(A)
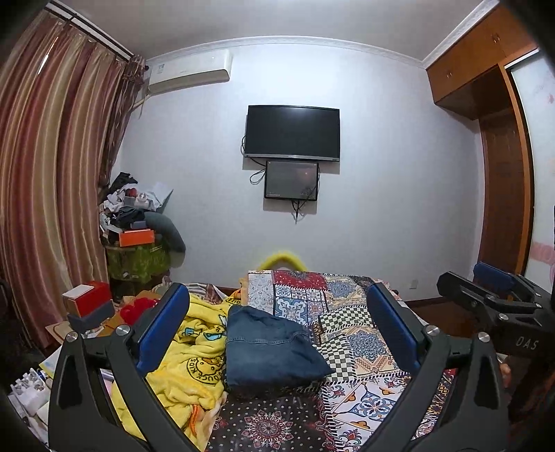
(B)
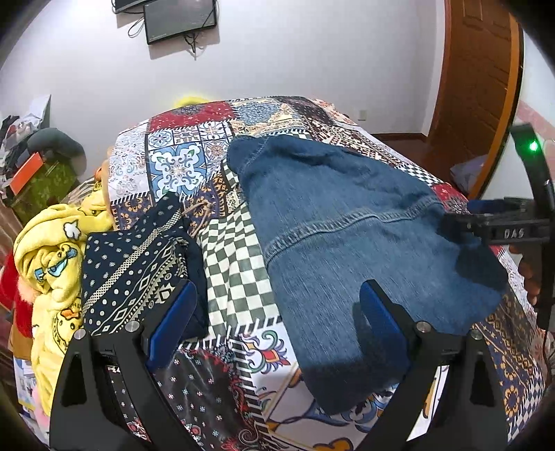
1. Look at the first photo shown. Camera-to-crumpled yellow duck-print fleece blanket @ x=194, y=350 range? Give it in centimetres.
47.1 centimetres or so.
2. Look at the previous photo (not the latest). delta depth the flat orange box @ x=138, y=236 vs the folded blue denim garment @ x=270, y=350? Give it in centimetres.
78.2 centimetres farther.
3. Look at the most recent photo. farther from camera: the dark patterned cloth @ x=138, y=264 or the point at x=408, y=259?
The dark patterned cloth @ x=138, y=264 is further.
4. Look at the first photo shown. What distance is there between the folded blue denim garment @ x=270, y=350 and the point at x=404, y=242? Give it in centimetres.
About 164.0 centimetres, straight-line.
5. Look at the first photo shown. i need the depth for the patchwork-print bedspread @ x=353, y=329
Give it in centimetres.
Estimated at 58.5 centimetres.
